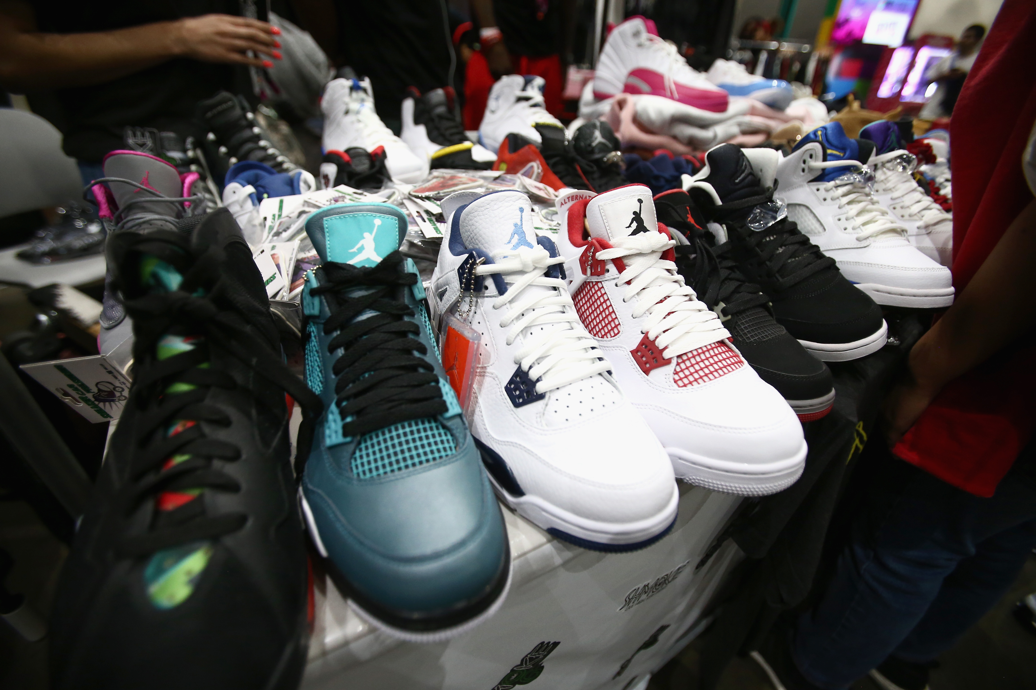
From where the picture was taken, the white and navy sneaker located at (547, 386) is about 31 cm away.
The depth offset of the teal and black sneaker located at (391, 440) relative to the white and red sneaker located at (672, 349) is -7 cm.
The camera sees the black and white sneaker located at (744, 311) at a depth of 41 cm.
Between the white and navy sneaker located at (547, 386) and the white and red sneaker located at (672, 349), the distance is 10 cm.
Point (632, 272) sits 36 cm from the camera.
